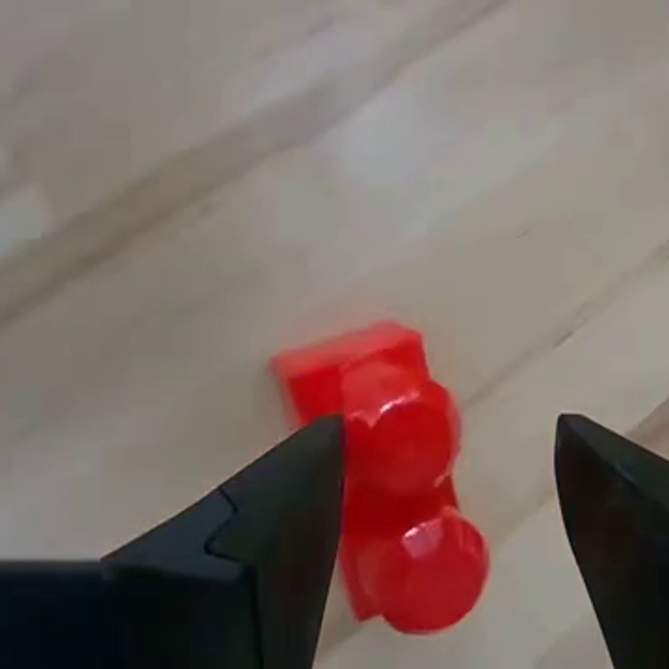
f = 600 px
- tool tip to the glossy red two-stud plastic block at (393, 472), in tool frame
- left 1.2 cm, down 0.8 cm and forward 0.3 cm
